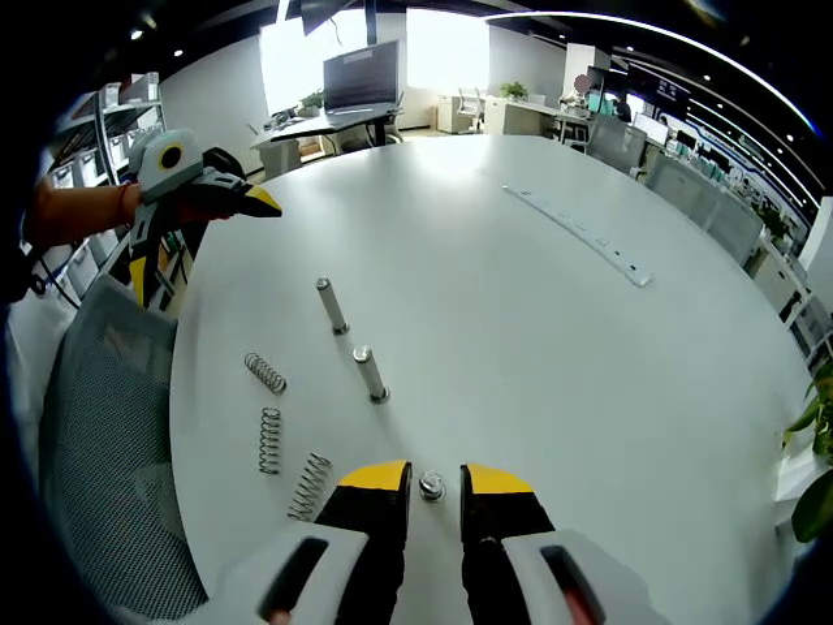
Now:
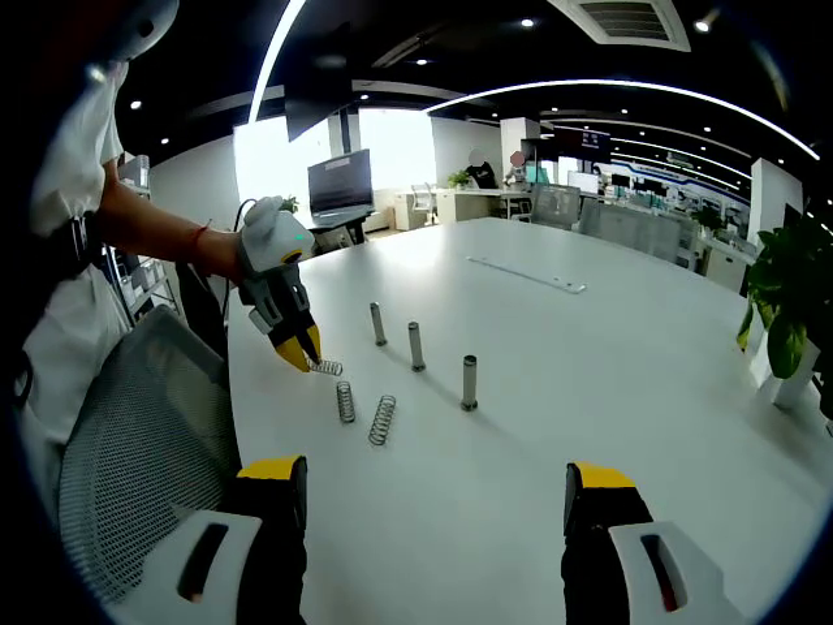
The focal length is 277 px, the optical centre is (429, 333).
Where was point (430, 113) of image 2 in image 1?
[488, 22]
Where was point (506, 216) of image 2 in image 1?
[559, 139]
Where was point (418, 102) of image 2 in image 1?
[475, 8]
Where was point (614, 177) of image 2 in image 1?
[680, 134]
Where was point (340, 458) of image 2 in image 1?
[259, 519]
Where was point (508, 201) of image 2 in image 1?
[563, 123]
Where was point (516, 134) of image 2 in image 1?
[582, 60]
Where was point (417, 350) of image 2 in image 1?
[373, 380]
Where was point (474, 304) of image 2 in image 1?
[496, 272]
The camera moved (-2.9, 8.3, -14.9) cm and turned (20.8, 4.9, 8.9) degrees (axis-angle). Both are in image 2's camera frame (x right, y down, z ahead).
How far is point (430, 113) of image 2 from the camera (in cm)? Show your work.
Match in image 1: (488, 22)
Lens distortion: too large to triangulate
Depth ≈ 410.3 cm
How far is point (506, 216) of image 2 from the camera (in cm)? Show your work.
Match in image 1: (559, 139)
Lens distortion: too large to triangulate
Depth ≈ 380.4 cm
